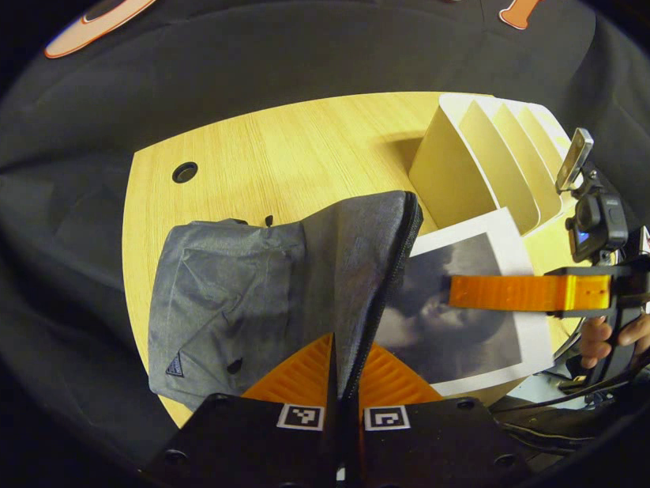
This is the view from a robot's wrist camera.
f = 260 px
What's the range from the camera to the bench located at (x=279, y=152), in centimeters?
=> 45.7 centimeters
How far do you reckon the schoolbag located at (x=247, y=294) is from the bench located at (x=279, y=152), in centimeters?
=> 31.3 centimeters
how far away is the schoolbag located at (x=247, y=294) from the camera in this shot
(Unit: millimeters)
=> 310 millimeters
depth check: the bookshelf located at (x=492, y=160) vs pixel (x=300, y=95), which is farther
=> Pixel (x=300, y=95)
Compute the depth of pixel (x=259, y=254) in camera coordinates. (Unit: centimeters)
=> 33.2 centimeters
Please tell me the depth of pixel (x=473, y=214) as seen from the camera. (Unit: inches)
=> 12.1 inches
